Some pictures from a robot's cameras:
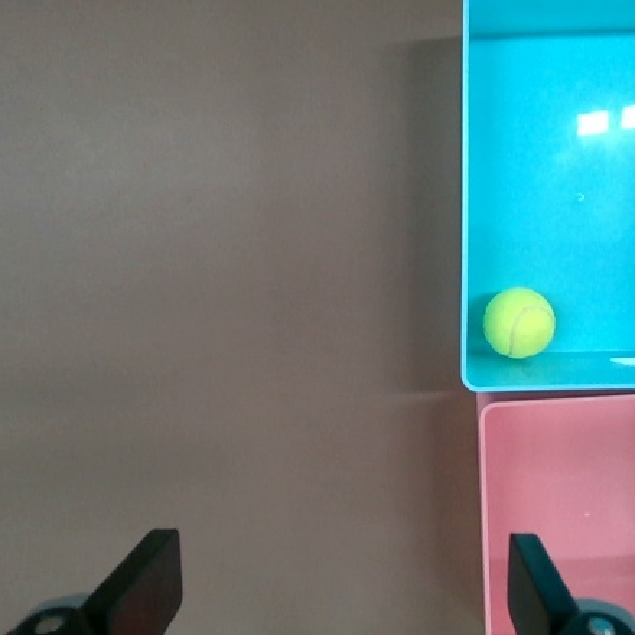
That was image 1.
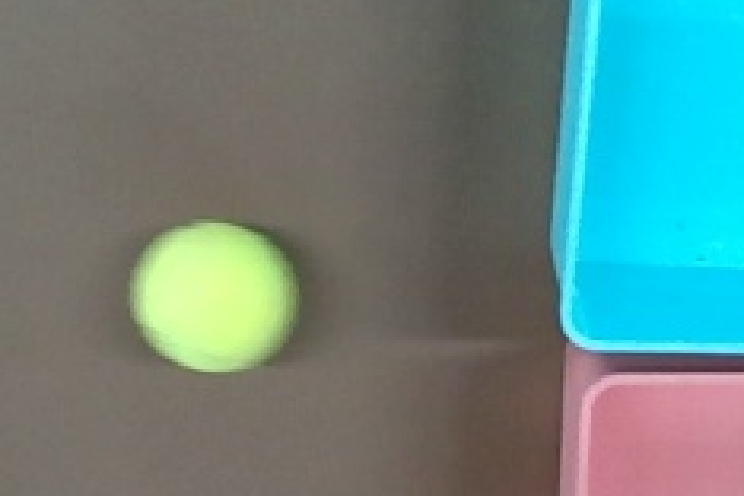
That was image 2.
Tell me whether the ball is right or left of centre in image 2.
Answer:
left
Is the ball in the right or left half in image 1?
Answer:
right
